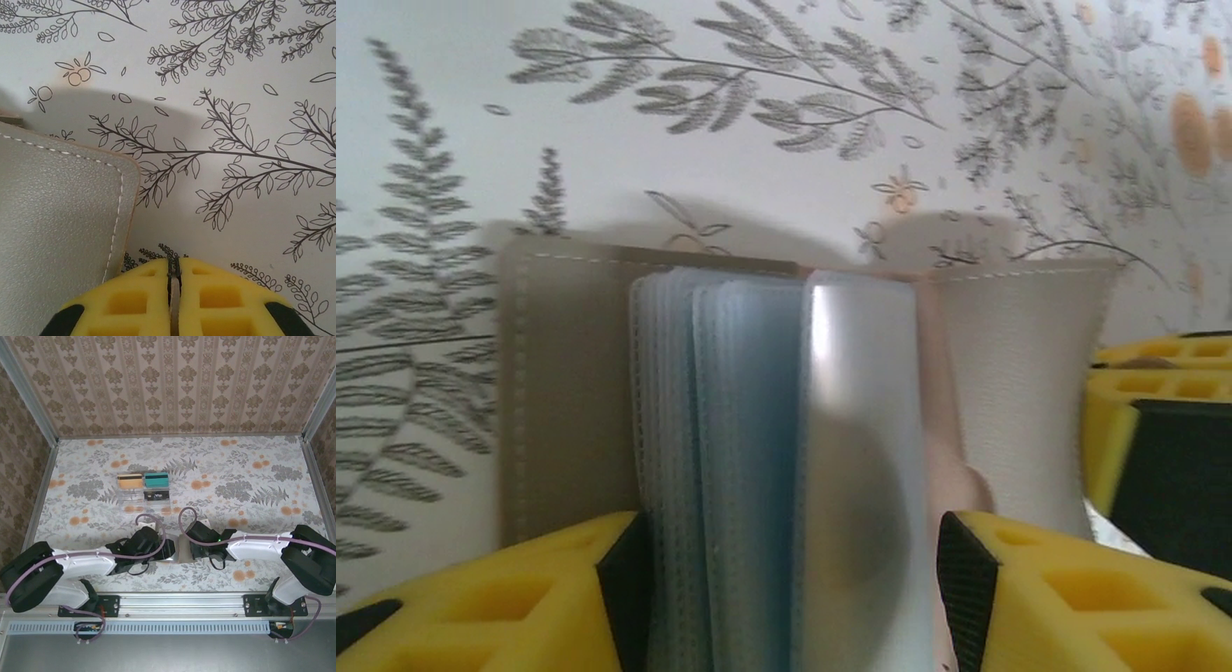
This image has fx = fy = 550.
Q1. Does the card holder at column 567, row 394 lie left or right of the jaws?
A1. left

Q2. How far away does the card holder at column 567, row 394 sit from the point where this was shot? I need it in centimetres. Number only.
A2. 9.7

